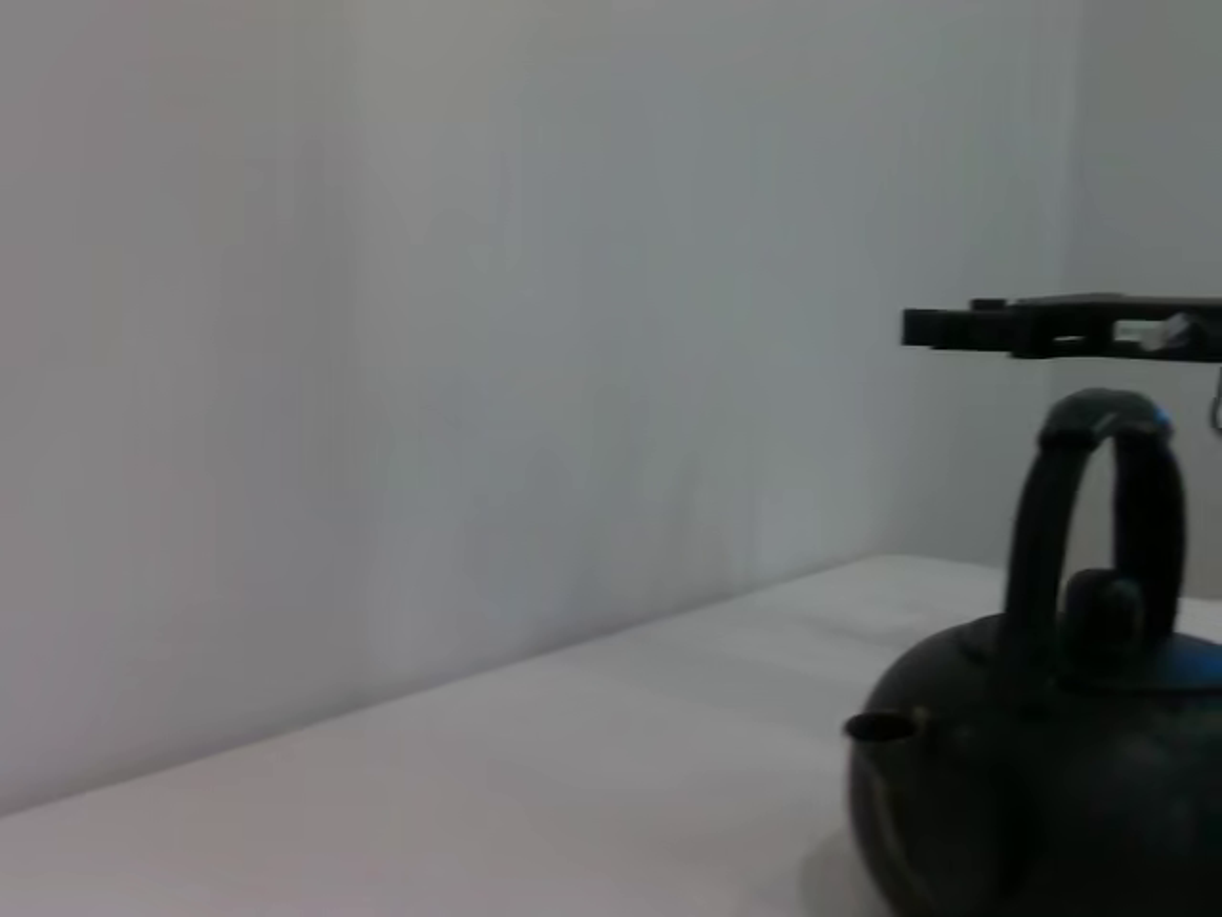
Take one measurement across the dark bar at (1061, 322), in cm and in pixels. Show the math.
Real size ≈ 2.2 cm
Endpoints: (1061, 356), (1062, 297)
Apparent size = √((1062 − 1061)² + (356 − 297)²) = 59 px
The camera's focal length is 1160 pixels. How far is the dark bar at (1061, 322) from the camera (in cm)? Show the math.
Depth = focal length × real size ÷ apparent size = 1160 × 2.2 ÷ 59 = 43.3 cm
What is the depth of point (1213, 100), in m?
0.892
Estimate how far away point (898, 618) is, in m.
0.688
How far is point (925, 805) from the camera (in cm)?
29.8
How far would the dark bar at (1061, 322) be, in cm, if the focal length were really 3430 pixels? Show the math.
Depth = focal length × real size ÷ apparent size = 3430 × 2.2 ÷ 59 = 127.9 cm
